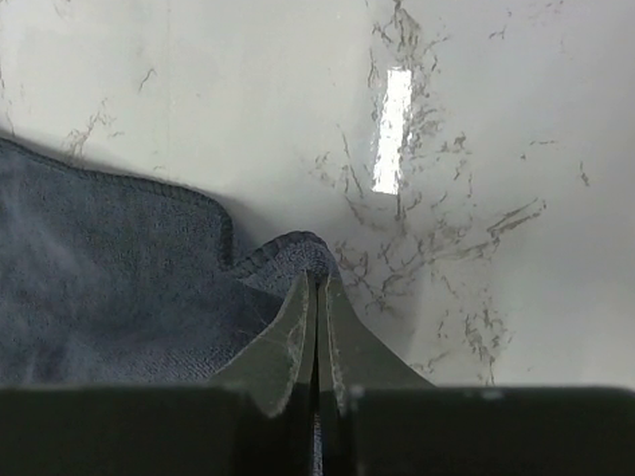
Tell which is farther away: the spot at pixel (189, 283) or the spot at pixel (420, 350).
the spot at pixel (189, 283)
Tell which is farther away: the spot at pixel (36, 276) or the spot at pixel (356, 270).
the spot at pixel (36, 276)
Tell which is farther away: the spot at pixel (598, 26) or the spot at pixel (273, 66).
the spot at pixel (273, 66)
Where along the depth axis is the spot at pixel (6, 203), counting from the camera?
0.268 m
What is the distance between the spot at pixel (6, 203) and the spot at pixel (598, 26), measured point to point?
0.271 m
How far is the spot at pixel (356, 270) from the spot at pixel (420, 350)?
0.036 m
